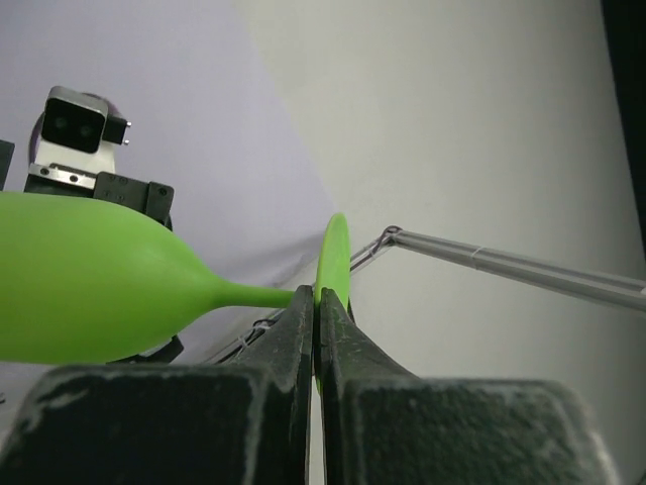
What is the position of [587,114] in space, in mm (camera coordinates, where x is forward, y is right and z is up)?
(1453, 989, 485)

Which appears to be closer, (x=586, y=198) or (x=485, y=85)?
(x=485, y=85)

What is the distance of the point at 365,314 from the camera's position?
1.130m

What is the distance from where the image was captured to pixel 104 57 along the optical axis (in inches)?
29.33

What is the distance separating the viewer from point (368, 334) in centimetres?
114.8

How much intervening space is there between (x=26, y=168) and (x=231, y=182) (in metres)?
0.381

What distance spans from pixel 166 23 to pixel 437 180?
2.630ft

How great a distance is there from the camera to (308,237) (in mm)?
1014

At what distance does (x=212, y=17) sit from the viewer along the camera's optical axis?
82.5cm

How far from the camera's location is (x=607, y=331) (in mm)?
1709

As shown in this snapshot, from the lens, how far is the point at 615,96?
1506 millimetres

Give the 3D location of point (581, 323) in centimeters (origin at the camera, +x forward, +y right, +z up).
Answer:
(161.5, 107.3, -32.5)

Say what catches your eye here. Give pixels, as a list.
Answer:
- green wine glass (92, 284)

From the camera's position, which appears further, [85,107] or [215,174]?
[215,174]

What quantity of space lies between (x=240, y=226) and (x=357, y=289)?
37.9cm

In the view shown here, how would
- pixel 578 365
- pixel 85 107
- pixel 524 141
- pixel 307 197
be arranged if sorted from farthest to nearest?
pixel 578 365
pixel 524 141
pixel 307 197
pixel 85 107

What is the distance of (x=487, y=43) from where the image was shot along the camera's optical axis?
3.872 ft

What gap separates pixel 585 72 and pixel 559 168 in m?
0.358
